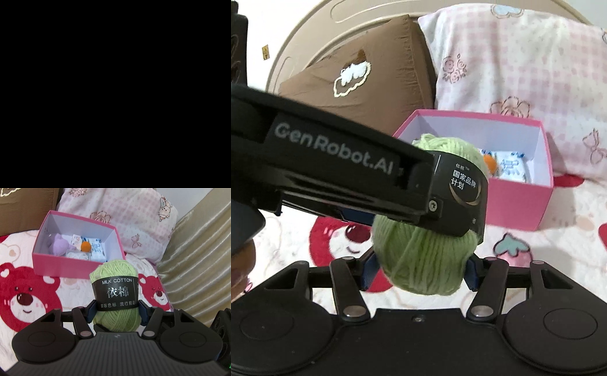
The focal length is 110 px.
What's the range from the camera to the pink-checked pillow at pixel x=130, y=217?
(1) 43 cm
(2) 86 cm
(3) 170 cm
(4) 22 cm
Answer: (1)
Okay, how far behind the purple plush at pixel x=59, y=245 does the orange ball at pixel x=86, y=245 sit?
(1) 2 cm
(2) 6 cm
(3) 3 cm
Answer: (2)
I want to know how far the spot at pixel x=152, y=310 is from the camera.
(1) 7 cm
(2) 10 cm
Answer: (2)
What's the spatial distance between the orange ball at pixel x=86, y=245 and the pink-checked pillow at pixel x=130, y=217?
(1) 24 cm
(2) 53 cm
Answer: (1)
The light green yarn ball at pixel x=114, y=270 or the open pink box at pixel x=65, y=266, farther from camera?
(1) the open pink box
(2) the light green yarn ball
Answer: (1)
